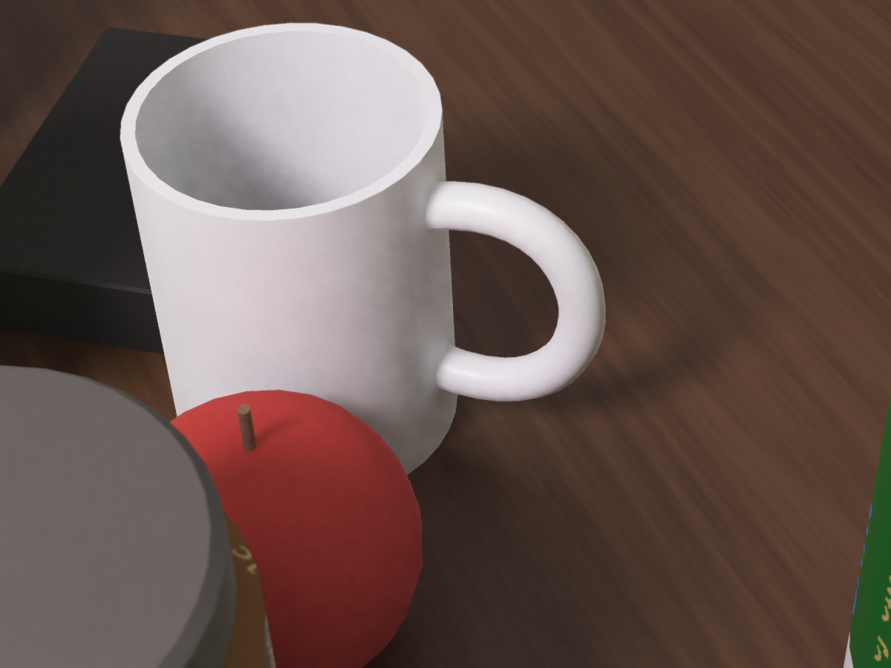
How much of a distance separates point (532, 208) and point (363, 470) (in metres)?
0.07

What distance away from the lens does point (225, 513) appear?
0.29 metres

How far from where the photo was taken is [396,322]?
1.298 ft

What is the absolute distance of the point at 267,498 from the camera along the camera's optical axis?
0.35 meters

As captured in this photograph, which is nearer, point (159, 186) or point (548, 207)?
point (159, 186)

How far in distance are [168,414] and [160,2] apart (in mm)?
173

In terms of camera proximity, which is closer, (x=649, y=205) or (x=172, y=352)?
(x=172, y=352)

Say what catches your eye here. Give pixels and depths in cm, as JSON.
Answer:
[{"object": "mug", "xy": [338, 262], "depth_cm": 37.6}]

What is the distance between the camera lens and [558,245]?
38.2 cm

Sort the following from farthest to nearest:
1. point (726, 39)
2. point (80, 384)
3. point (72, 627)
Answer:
point (726, 39) → point (80, 384) → point (72, 627)

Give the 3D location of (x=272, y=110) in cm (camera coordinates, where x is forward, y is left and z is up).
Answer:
(42.5, 3.9, 5.0)

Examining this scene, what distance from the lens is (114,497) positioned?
0.27 metres

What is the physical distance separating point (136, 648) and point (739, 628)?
0.18 meters

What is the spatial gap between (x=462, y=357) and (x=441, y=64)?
0.15m

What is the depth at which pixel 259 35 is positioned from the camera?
410 mm

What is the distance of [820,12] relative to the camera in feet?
1.81

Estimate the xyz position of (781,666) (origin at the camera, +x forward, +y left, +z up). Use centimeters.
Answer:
(38.6, -6.9, -6.8)

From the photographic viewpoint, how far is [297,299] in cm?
38.0
